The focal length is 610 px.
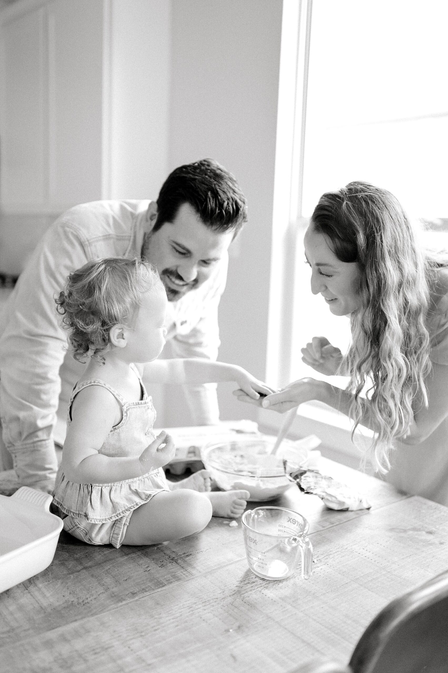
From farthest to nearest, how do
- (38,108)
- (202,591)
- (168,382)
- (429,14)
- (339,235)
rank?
(38,108), (429,14), (168,382), (339,235), (202,591)

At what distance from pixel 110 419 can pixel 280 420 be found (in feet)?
5.91

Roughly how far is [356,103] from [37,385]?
1854mm

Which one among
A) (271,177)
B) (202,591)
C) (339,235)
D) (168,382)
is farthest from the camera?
(271,177)

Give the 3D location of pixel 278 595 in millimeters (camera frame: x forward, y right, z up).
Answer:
(987, 88, -420)

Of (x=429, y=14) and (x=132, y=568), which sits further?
(x=429, y=14)

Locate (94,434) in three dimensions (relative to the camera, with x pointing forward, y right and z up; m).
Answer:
(1.08, -0.23, -0.18)

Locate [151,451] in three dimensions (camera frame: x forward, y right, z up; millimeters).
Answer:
(1028, -122, -194)

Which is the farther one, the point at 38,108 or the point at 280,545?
the point at 38,108

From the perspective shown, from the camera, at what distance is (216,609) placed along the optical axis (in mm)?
938

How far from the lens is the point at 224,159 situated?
114 inches

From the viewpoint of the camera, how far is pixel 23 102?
3.53 meters

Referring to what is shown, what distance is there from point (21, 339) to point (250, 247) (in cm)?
152

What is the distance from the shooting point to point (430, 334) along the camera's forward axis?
140 centimetres

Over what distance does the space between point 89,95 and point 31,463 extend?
2.11m

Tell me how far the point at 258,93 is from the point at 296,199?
492 millimetres

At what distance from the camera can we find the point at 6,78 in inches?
145

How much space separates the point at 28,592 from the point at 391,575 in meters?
0.61

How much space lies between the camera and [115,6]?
108 inches

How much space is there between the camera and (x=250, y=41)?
8.85 feet

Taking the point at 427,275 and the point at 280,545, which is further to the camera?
the point at 427,275

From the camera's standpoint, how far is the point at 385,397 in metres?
1.35

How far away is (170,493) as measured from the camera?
1.17 metres
